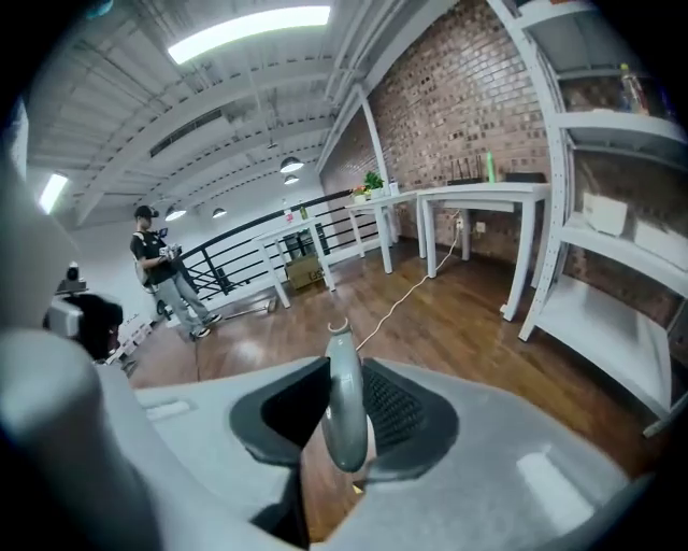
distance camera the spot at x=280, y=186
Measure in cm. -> 518 cm
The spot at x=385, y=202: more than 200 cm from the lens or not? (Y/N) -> N
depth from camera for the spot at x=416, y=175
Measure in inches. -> 68 in
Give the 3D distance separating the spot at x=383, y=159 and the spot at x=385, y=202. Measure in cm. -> 121 cm
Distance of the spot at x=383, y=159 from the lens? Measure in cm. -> 202 cm
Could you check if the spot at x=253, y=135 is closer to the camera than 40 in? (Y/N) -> N
